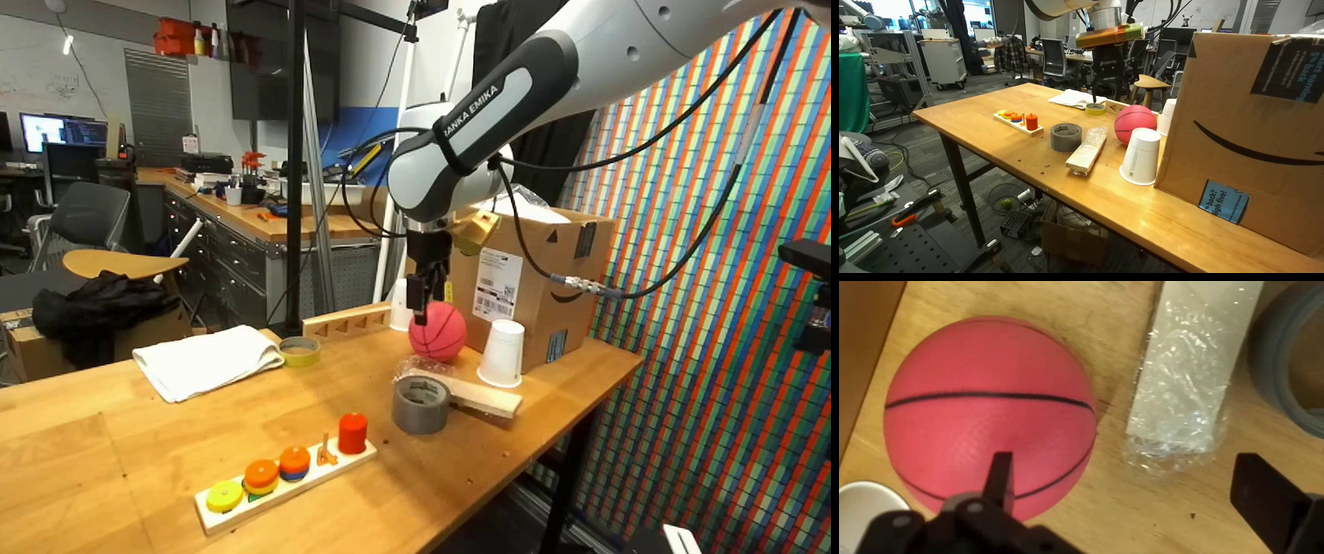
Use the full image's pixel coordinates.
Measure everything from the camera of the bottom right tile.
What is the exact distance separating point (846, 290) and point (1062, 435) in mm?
147

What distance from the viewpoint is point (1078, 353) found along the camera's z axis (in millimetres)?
285

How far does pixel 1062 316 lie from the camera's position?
0.279 meters

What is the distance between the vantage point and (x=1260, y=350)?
0.246 meters

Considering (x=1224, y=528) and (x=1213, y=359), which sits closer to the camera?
(x=1213, y=359)

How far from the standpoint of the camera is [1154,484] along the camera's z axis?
304mm

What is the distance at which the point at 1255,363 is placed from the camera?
10.07 inches

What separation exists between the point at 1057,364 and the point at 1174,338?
0.093 meters

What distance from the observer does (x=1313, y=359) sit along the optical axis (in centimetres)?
26.7

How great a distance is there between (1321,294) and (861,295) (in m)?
0.251

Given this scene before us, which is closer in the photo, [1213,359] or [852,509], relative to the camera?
[1213,359]

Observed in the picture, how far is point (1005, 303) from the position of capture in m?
0.281

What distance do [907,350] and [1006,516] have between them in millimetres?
231

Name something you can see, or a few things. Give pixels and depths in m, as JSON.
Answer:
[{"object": "plastic-wrapped wooden bar", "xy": [1191, 345], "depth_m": 0.264}, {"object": "ball", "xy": [988, 422], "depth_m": 0.183}, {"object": "grey tape roll", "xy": [1270, 352], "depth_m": 0.230}]

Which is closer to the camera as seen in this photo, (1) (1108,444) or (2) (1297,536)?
(2) (1297,536)

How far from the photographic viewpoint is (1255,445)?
28.7 cm

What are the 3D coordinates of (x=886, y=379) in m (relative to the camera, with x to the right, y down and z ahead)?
(-0.150, -0.029, 0.306)

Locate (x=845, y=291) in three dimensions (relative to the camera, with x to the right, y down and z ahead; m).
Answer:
(-0.132, -0.070, 0.219)
